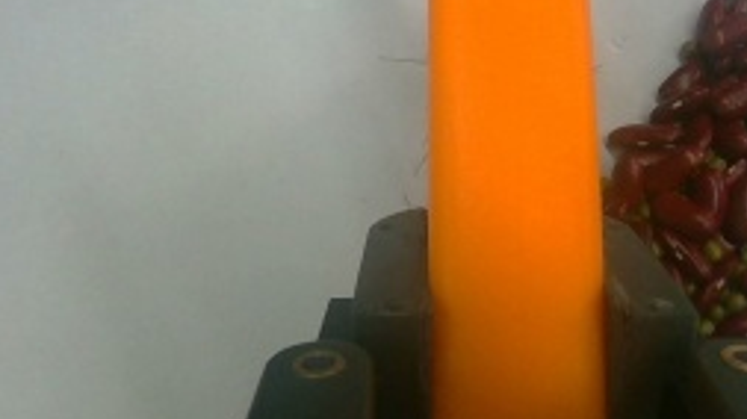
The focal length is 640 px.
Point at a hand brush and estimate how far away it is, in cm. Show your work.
Location: (518, 140)
Edge pixels: (429, 272), (603, 270)
Span in the image = √((603 - 429)² + (272 - 270)²) = 174 px
Real span ≈ 2.2 cm
Depth = focal length · real span / span in the image = 640 · 2.2 / 174 = 8.1 cm
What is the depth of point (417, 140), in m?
0.166
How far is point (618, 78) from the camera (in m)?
0.164
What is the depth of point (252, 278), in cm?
16.2
